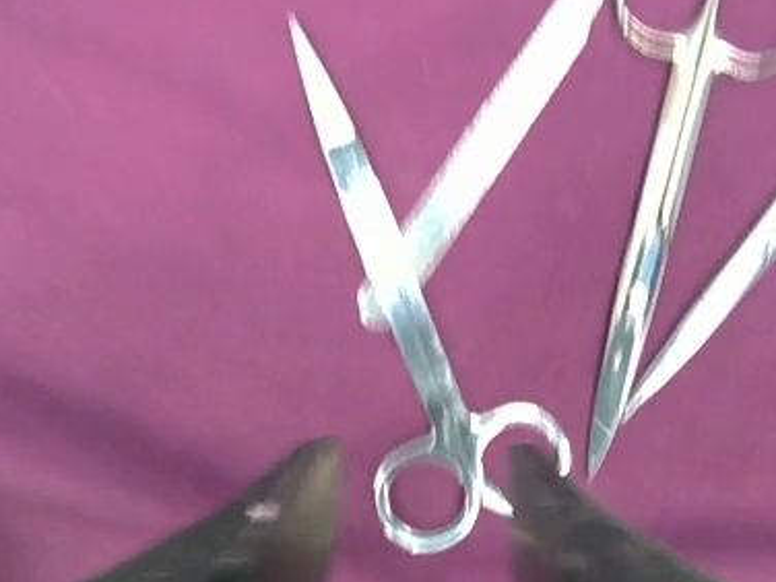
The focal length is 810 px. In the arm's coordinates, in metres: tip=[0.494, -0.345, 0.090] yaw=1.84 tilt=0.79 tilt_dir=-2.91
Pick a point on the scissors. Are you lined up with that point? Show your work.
Scissors: at (461, 432)
Spot straight below the gripper: (421, 404)
Offset right in the picture ≈ 0.011 m
Offset up in the picture ≈ -0.007 m
Picture right, in the arm's axes = (cos(yaw), sin(yaw)) = (cos(1.84), sin(1.84)) = (-0.266, 0.964)
Picture up, in the arm's axes = (-sin(yaw), cos(yaw)) = (-0.964, -0.266)
Move = offset right * picture right + offset up * picture up = 0.011 * (-0.266, 0.964) + (-0.007) * (-0.964, -0.266) = (0.004, 0.012) m
New position = tip + move = (0.494, -0.345) + (0.004, 0.012) = (0.498, -0.333) m
Distance to move = sqrt(0.004^2 + 0.012^2) = 0.013 m
Lined up (within 0.02 m)? 0.013 < 0.02, so yes
